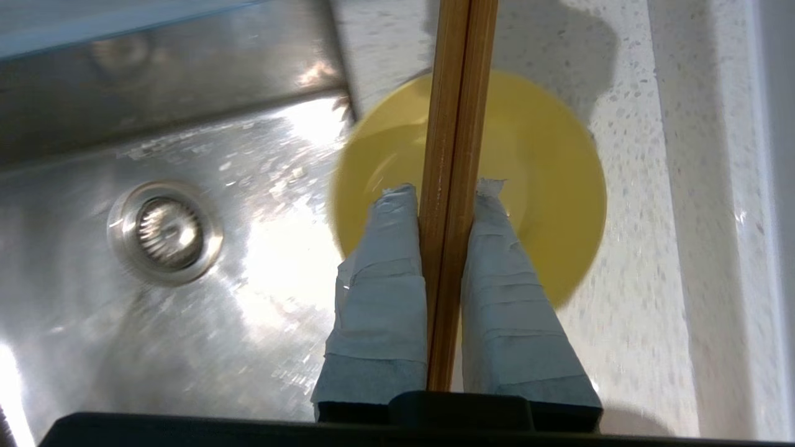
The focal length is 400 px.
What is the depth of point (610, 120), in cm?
22.8
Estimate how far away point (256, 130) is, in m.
0.439
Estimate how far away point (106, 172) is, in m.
0.440
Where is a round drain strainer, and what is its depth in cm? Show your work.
Position in the image: (164, 225)
Edges: (135, 188), (197, 276)
Size in the image = sqrt((197 - 135)^2 + (276 - 188)^2) = 108 px
Physical size ≈ 12.0 cm
Depth = focal length * physical size / size in the image = 400 * 12.0 / 108 = 44.4 cm
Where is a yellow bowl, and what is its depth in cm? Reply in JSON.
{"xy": [539, 151], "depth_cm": 21.7}
